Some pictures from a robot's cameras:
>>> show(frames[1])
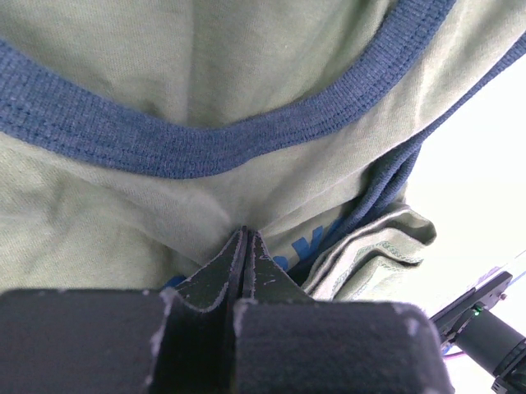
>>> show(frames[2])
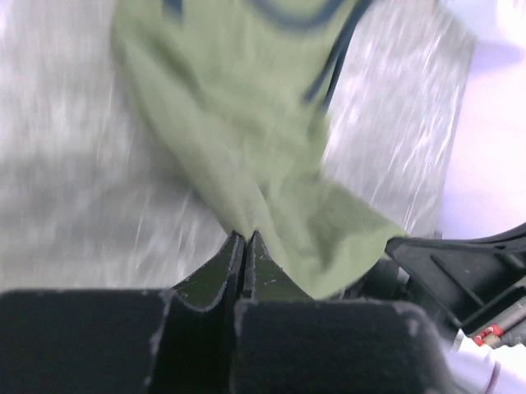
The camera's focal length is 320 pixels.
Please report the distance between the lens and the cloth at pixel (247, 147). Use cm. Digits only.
32.6
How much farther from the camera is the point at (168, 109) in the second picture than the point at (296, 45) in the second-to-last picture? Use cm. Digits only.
13.0
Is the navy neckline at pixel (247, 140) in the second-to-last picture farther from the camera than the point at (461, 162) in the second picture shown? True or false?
False.
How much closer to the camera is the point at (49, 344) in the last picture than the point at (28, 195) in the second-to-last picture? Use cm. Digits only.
6.4
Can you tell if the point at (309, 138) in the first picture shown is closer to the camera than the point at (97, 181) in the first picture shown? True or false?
False.
